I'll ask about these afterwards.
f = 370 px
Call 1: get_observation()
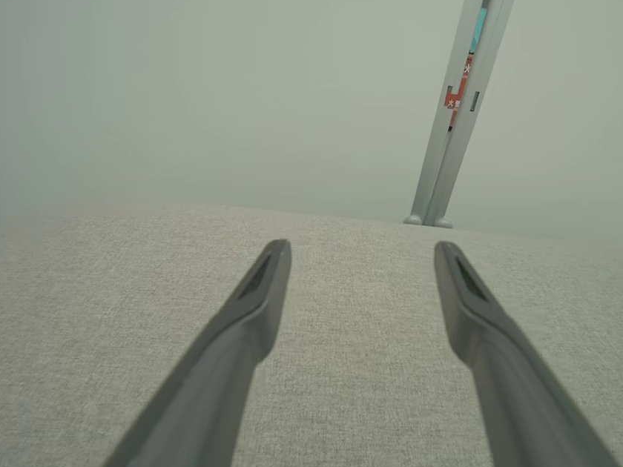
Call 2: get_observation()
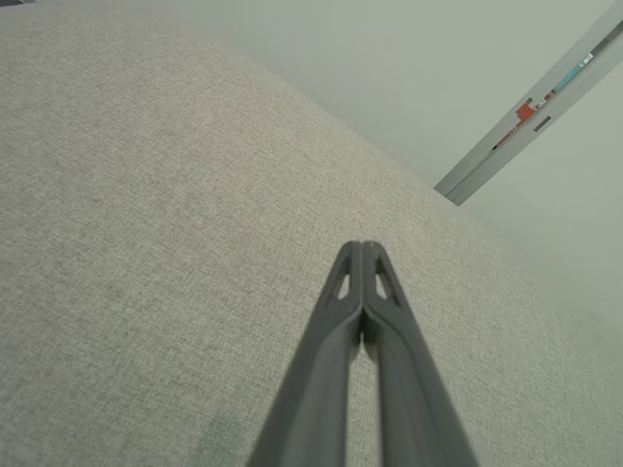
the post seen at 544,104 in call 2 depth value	0.62m.
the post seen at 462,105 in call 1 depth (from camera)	0.63m.
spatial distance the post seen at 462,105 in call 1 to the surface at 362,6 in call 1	0.24m.
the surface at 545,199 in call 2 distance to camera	0.71m.
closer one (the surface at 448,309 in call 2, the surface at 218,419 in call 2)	The surface at 218,419 in call 2.
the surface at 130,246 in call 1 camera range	0.34m.
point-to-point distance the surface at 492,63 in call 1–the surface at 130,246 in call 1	0.62m.
